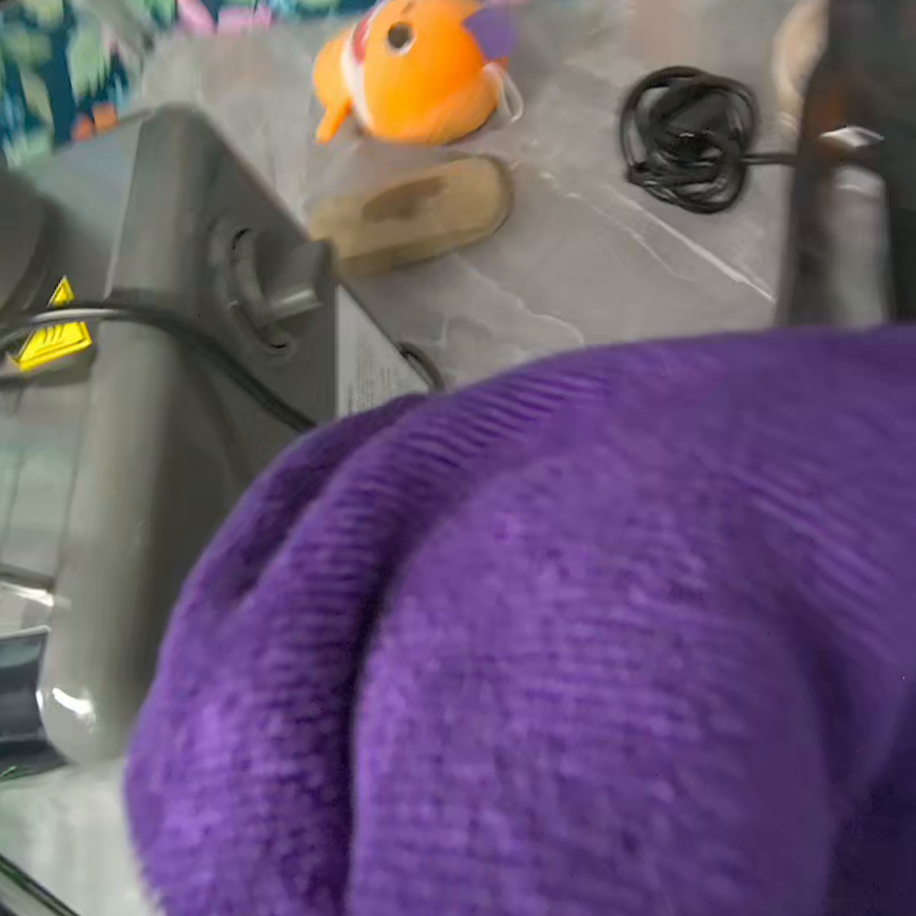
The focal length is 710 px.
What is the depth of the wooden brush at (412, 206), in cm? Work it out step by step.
True size: about 6.7 cm
Edges: (401, 176), (431, 260)
Size in pixels = sqrt((431 - 401)^2 + (260 - 176)^2) = 89 px
Depth = focal length * true size / size in pixels = 710 * 6.7 / 89 = 53.4 cm
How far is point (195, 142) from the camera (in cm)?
25.4
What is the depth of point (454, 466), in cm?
6.3
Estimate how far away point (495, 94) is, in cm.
53.6
